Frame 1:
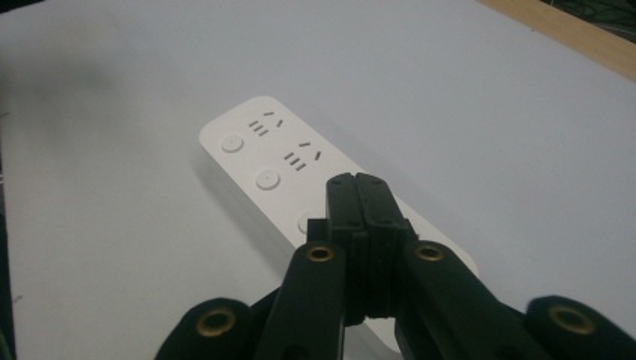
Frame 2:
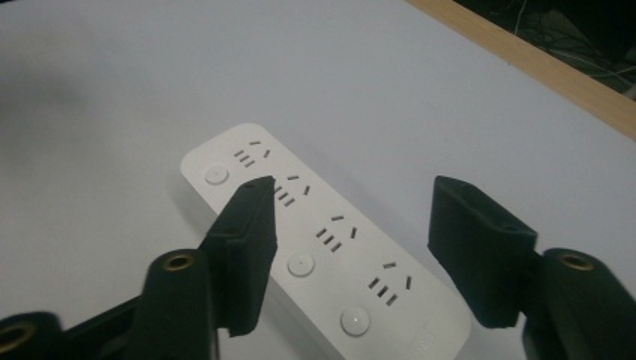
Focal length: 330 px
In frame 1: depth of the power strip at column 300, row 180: 21 cm
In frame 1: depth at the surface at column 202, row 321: 6 cm
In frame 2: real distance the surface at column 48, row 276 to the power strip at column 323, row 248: 17 cm
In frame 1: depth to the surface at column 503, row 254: 21 cm
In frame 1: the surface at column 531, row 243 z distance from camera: 21 cm
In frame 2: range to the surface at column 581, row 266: 6 cm
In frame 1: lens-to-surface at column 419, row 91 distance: 30 cm
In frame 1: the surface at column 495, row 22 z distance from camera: 36 cm
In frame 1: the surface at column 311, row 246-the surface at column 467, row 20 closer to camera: the surface at column 311, row 246
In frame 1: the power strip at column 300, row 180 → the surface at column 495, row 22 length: 32 cm
